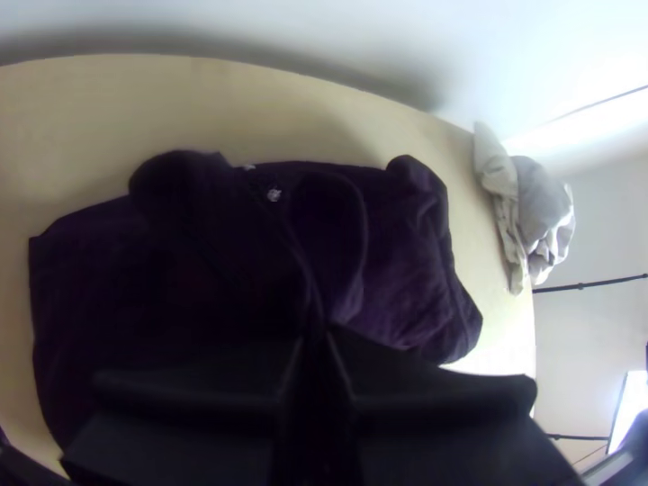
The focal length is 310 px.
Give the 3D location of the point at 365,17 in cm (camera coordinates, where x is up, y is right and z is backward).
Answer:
(32.2, 6.3, -35.6)

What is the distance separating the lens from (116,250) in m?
0.164

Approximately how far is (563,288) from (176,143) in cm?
137.8

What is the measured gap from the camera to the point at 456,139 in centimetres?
46.9

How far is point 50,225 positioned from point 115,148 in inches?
3.11

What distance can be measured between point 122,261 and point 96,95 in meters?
0.152

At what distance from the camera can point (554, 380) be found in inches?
42.30

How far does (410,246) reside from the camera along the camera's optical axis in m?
0.238

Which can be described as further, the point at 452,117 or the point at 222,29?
the point at 452,117

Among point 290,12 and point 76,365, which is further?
point 290,12

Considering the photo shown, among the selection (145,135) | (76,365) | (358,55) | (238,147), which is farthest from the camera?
(358,55)

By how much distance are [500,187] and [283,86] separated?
0.375 metres

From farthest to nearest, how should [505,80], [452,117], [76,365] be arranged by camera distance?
[452,117]
[505,80]
[76,365]

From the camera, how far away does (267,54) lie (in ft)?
1.350

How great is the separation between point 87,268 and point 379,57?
51.0 cm

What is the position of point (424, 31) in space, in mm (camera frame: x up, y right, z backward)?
(333, 161, -389)

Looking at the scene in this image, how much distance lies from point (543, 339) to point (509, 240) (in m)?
1.022

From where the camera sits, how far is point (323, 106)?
317 millimetres

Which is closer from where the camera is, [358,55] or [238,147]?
[238,147]

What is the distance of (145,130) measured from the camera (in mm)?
210

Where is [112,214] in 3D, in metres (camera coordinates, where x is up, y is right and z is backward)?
(0.020, -0.141, -0.174)

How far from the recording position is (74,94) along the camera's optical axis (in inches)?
6.88

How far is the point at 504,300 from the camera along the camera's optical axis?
476 mm
